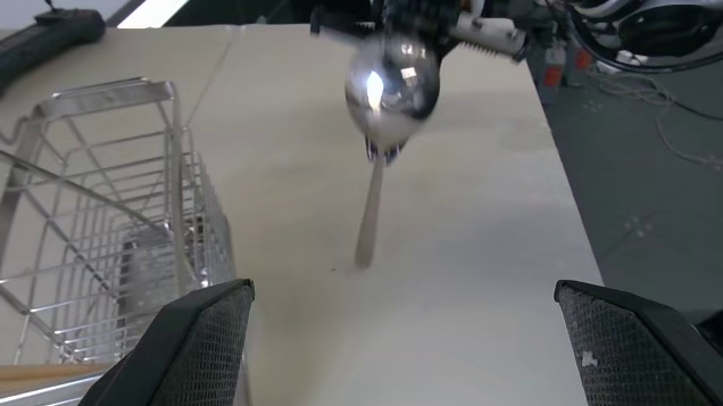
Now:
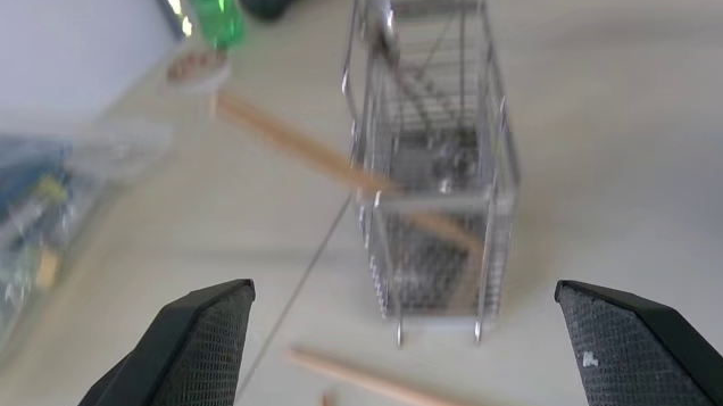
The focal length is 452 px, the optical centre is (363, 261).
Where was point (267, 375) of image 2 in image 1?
out of view
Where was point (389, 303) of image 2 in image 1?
out of view
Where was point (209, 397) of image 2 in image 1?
on the gripper
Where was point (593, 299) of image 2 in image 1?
on the gripper
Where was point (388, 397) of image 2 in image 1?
out of view
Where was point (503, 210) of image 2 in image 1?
hidden
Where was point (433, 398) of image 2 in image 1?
out of view
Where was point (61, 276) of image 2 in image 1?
out of view
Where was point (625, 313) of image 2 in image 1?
on the gripper
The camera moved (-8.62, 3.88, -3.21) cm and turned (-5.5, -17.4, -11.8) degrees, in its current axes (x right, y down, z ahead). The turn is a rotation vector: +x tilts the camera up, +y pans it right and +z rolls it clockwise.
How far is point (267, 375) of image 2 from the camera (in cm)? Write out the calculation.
Match in image 1: out of view, so can't triangulate
Depth ≈ 32.2 cm
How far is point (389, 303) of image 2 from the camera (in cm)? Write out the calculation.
Match in image 1: out of view, so can't triangulate
Depth ≈ 29.8 cm
